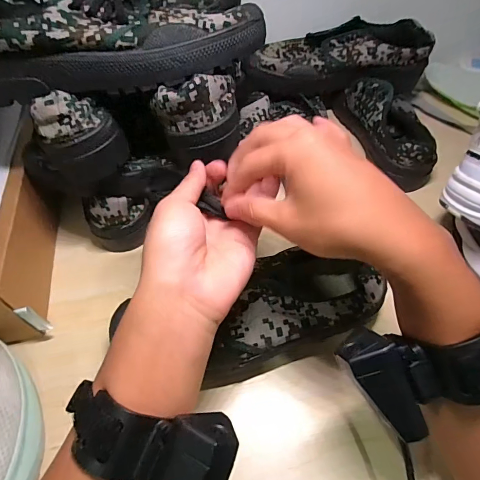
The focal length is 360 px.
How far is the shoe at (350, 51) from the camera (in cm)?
51.9
